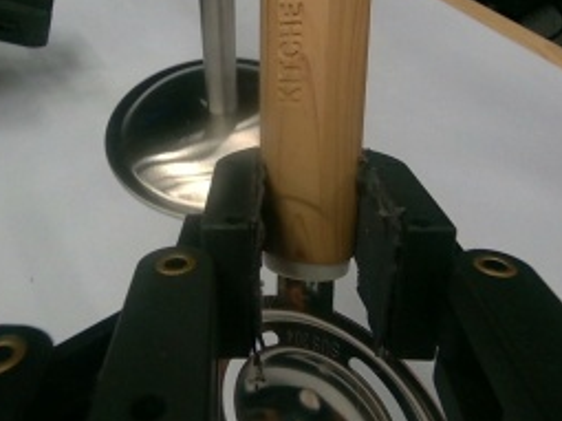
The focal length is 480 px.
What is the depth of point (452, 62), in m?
0.36
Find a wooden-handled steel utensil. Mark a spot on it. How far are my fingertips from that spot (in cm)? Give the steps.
Where the fingertips would meet: at (297, 197), depth ≈ 11.2 cm
Wooden-handled steel utensil: at (316, 60), depth ≈ 9.1 cm
Ahead = object depth − fingertip depth = 9.1 − 11.2 = -2.1 cm
Right of the fingertips ≈ 0.2 cm
Down from the fingertips ≈ -2.7 cm
Straight-line distance = √(ahead² + right² + down²) = √((-2.1)² + 0.2² + (-2.7)²) = 3.4 cm
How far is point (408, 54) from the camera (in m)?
0.37
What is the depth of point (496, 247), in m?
0.25
